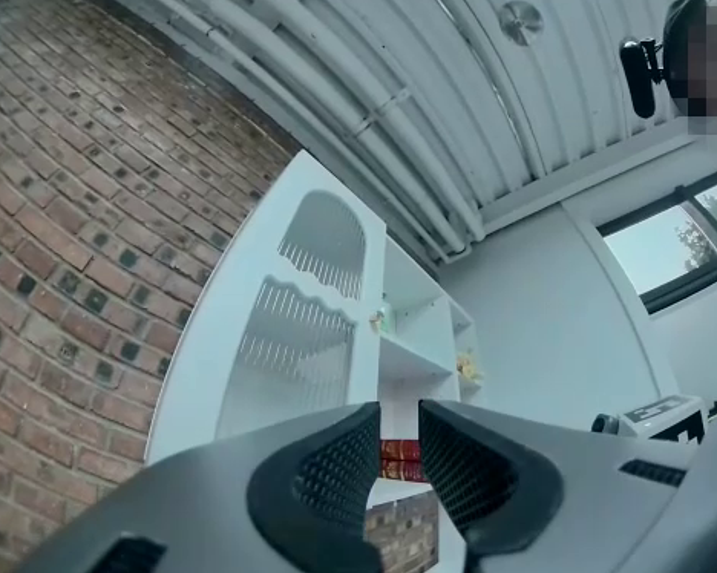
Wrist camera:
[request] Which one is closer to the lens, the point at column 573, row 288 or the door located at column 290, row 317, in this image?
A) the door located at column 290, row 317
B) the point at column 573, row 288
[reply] A
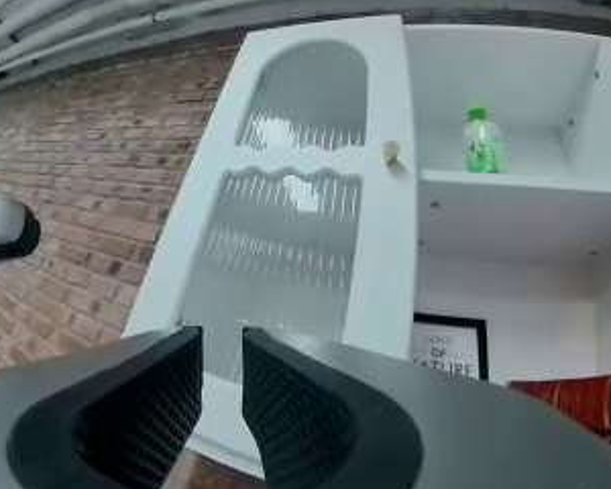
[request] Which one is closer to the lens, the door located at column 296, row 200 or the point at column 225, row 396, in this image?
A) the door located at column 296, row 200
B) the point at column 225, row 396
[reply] B
